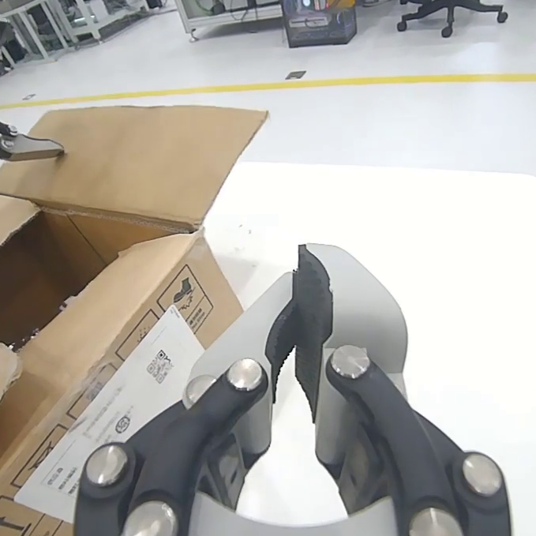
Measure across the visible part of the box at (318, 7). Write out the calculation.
Real size ≈ 49.8 cm
Endpoints: (283, 10), (354, 4)
Size in the image = √((354 − 283)² + (10 − 4)²) = 71 px
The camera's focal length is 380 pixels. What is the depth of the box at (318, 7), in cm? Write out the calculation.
Depth = focal length × real size ÷ size in the image = 380 × 49.8 ÷ 71 = 266.5 cm
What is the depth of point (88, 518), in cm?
6.1
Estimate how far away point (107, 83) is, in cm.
308.3
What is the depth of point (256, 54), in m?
2.794
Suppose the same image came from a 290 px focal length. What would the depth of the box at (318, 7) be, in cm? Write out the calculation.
Depth = focal length × real size ÷ size in the image = 290 × 49.8 ÷ 71 = 203.4 cm
